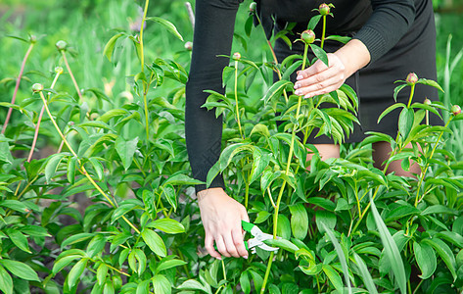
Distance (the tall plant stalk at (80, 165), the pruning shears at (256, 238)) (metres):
0.37
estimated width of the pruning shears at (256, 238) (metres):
0.05
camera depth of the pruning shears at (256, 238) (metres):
1.41
